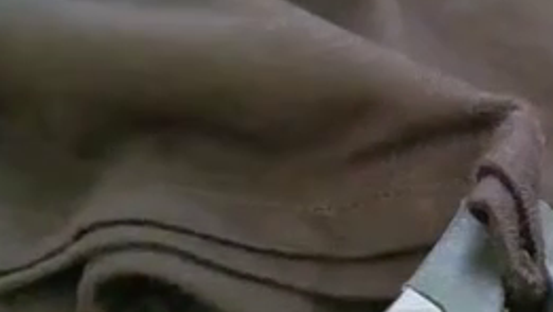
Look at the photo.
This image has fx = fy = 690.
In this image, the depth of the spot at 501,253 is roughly 3.1 in.
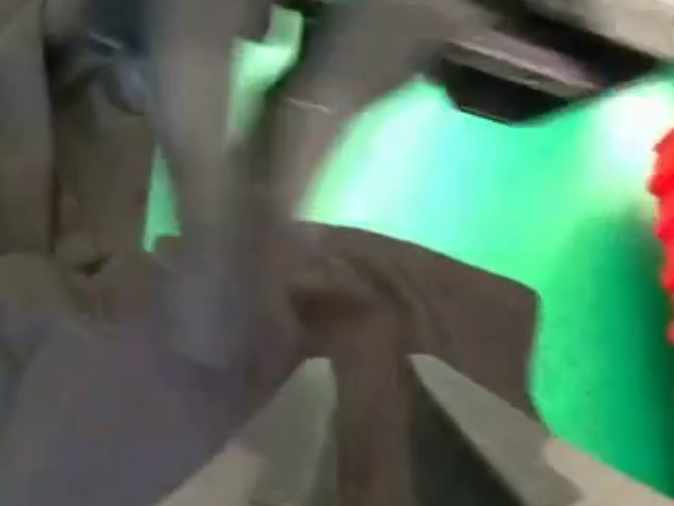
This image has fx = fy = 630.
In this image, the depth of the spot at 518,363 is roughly 12.3 in.
